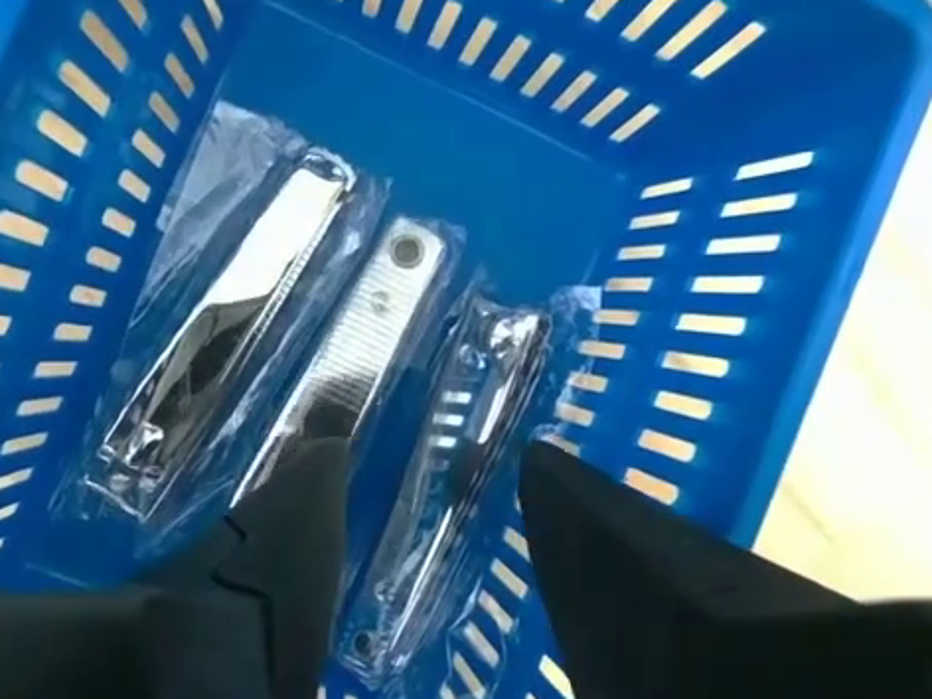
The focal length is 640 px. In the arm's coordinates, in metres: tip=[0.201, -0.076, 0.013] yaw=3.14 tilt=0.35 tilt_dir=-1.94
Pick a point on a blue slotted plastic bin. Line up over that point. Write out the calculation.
Blue slotted plastic bin: at (749, 251)
Spot straight below the gripper: (427, 442)
Offset right in the image ≈ 0.047 m
Offset up in the image ≈ 0.035 m
Image right, in the arm's axes = (cos(yaw), sin(yaw)) = (cos(3.14), sin(3.14)) = (-1.000, 0.002)
Image up, in the arm's axes = (-sin(yaw), cos(yaw)) = (-0.002, -1.000)
Move = offset right · image right + offset up · image up = 0.047 · (-1.000, 0.002) + 0.035 · (-0.002, -1.000) = (-0.047, -0.035) m
New position = tip + move = (0.201, -0.076) + (-0.047, -0.035) = (0.154, -0.111) m
Distance to move = √((-0.047)² + (-0.035)²) = 0.059 m
Lined up already (within 0.02 m)? 0.059 ≥ 0.02, so no
